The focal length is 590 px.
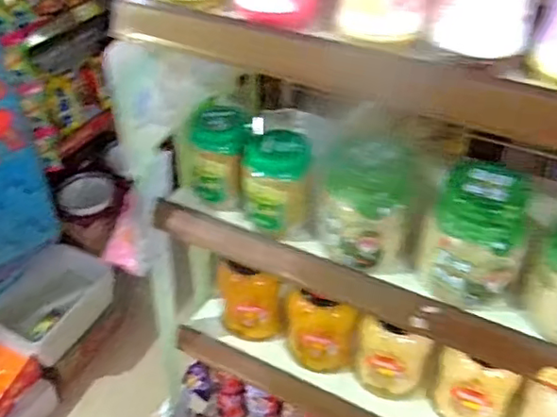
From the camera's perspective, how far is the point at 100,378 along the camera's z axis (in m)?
1.667

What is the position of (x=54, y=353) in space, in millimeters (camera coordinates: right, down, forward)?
(-586, 379, 1537)

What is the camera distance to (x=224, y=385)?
40.72 inches

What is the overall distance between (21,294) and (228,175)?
1.124 m

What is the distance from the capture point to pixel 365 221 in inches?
24.85

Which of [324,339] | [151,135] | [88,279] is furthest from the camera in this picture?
[88,279]

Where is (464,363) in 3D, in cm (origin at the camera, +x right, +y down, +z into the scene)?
(23.4, 19.5, 73.8)

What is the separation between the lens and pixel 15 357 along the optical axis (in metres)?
1.583

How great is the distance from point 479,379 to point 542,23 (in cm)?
45.1

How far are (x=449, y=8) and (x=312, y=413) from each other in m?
0.695

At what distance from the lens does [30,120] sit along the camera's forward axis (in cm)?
133.0

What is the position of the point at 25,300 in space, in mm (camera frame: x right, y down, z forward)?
(-696, 253, 1613)

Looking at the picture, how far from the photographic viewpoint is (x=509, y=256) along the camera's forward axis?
23.17 inches

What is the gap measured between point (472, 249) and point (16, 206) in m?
1.213

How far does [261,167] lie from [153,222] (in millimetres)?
191

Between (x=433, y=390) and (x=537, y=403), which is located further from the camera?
(x=433, y=390)

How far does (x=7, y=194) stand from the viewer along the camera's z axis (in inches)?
55.87

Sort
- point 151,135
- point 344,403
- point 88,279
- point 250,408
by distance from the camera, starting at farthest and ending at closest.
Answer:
point 88,279, point 250,408, point 344,403, point 151,135

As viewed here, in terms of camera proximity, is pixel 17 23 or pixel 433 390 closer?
pixel 433 390

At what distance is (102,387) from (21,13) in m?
1.001

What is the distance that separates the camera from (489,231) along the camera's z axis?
1.909 feet

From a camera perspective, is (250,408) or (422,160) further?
(250,408)

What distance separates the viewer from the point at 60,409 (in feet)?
5.235
